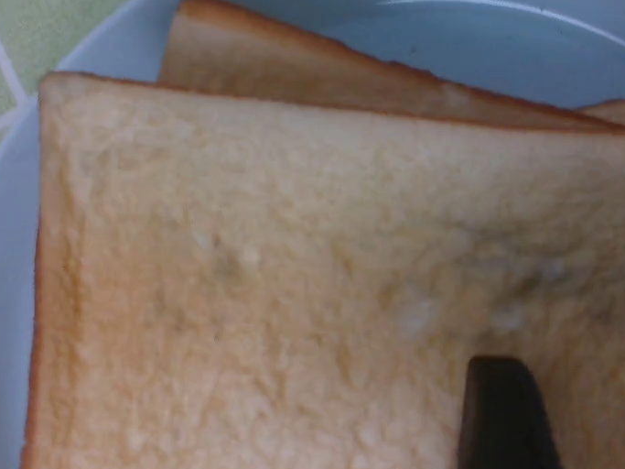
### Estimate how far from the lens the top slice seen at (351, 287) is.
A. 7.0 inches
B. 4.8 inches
B

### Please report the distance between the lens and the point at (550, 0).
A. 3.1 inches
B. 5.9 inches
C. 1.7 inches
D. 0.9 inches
B

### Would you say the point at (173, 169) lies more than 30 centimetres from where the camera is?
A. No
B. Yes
A

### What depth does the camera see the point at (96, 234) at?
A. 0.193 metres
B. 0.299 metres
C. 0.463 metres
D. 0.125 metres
D

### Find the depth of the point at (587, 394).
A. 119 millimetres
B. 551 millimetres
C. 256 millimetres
A

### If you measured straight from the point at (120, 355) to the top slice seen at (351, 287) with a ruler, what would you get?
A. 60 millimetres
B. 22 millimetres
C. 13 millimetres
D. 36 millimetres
D

